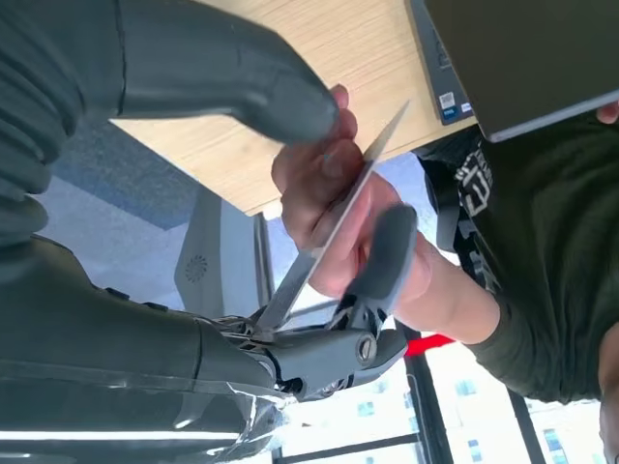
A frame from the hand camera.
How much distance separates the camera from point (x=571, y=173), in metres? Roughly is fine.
0.60 metres.

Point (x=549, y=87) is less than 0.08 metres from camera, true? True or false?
False.

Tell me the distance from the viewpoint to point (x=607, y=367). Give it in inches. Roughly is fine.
21 inches.

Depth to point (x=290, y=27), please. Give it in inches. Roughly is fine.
15 inches.

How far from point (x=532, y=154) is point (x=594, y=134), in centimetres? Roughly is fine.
9 centimetres.

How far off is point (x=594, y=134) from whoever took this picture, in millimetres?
597 millimetres.

